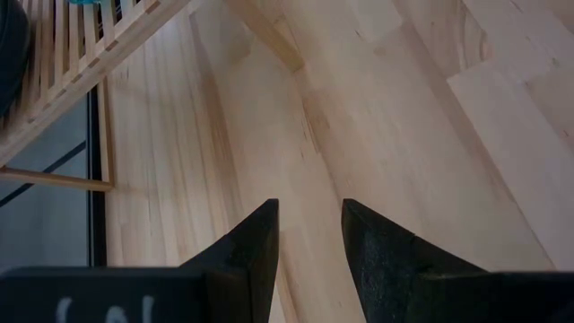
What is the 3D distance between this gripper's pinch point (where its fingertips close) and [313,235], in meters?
0.20

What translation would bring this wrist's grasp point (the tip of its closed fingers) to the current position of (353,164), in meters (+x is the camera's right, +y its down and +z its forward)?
(0.056, -0.019, 0.189)

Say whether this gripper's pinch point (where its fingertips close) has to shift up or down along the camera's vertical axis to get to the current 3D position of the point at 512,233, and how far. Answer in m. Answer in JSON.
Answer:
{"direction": "down", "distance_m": 0.035}

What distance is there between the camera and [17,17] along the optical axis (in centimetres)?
31.3

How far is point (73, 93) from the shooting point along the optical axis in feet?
0.93

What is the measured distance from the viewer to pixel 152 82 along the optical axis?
503mm

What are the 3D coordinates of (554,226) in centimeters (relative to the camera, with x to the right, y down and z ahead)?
(19.8, 4.6, 21.4)

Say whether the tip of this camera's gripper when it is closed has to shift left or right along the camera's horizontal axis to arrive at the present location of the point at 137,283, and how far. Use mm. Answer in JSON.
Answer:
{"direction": "left", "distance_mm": 28}

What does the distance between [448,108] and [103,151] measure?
0.55 meters

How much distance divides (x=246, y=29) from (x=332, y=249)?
32.6cm

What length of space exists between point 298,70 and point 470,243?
25.8cm

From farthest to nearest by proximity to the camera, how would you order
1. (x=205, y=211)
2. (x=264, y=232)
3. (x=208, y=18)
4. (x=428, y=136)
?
(x=208, y=18) → (x=205, y=211) → (x=428, y=136) → (x=264, y=232)

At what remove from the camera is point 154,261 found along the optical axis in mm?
405

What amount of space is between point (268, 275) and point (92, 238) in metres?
0.50

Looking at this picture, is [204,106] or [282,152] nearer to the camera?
[282,152]

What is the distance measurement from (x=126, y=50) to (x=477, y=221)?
33.7 centimetres

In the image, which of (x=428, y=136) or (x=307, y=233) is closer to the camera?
(x=428, y=136)

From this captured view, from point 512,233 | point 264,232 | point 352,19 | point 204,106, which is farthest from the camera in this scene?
point 204,106

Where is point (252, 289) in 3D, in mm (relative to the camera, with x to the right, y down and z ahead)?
(-8, 26, 61)

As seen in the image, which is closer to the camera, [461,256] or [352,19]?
[461,256]

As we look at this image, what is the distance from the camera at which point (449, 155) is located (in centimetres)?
25.7

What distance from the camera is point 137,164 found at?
0.47 metres

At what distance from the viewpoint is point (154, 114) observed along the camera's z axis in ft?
1.57

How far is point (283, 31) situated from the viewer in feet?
1.25

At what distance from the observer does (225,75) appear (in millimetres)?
418

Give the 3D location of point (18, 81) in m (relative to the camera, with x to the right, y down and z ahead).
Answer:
(-0.296, -0.091, 0.315)

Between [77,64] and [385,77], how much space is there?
0.30 m
